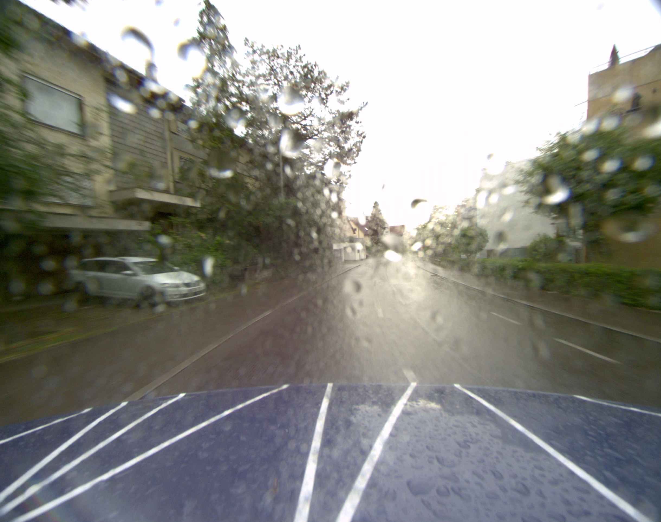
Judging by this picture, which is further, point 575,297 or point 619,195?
point 575,297

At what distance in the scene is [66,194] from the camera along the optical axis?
6.57 meters

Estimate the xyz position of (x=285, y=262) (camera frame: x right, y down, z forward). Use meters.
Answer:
(-2.81, 0.07, 15.24)

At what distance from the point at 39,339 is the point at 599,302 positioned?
1395 centimetres

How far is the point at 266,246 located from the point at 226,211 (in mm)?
2905

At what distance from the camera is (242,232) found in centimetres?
1484

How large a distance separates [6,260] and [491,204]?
32972 mm

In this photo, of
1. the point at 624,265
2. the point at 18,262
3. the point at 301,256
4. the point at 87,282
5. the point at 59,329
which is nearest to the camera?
the point at 59,329

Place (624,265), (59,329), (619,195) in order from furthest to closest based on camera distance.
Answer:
(624,265), (619,195), (59,329)

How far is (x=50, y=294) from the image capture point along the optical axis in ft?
29.8

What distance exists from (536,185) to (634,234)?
17.8 feet

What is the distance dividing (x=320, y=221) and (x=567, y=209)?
426 inches

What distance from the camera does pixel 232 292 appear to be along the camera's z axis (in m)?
11.0

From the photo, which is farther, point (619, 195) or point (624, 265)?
point (624, 265)

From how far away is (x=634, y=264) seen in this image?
9.33m

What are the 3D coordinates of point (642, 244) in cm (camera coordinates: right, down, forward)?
(1162, -62, 917)

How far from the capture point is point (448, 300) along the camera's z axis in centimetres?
889

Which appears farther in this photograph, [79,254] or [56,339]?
[79,254]

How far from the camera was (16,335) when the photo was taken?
544 cm

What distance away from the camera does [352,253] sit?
47469 mm

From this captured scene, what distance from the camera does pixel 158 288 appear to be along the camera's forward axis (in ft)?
24.2

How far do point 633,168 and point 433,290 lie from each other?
22.8 feet

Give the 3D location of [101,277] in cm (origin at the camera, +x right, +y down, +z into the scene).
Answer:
(-724, 52, 779)
